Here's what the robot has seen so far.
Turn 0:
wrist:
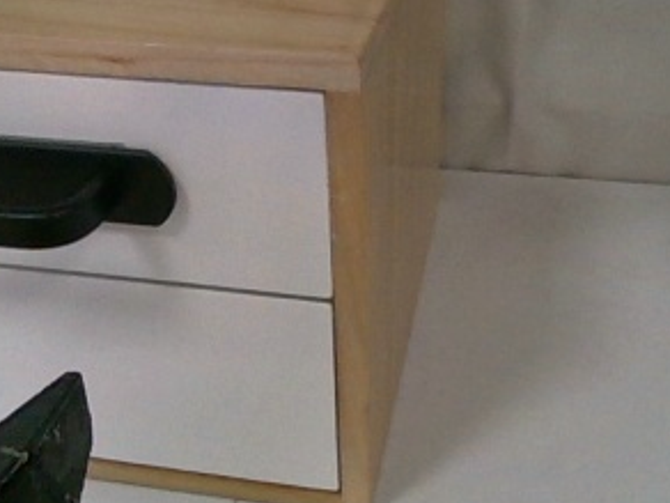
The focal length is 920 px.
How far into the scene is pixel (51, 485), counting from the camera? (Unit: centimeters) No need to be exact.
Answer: Approximately 9 cm.
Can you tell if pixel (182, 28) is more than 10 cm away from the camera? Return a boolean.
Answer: True
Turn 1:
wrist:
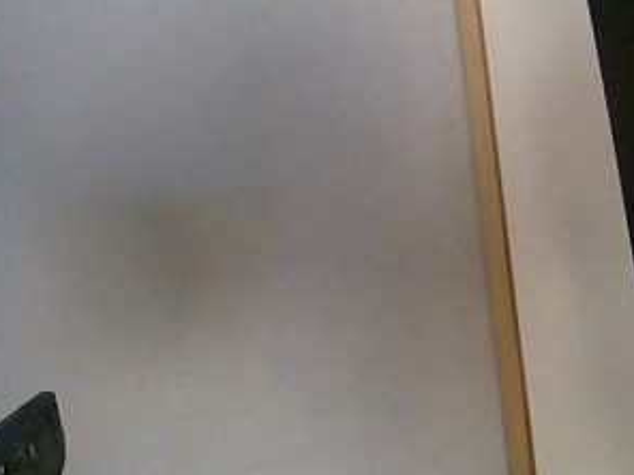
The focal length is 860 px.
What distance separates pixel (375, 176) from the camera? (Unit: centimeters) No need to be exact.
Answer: 27 cm or so.
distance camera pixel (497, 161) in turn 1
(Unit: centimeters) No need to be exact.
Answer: Roughly 28 cm.
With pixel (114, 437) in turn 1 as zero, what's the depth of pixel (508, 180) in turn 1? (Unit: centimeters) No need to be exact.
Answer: 4 cm.
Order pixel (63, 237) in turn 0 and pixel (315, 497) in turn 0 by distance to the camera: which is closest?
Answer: Pixel (63, 237) in turn 0, it seems.
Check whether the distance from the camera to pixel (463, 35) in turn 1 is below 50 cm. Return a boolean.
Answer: True
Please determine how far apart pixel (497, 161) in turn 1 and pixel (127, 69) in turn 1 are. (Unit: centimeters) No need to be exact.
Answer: My estimate is 12 cm.
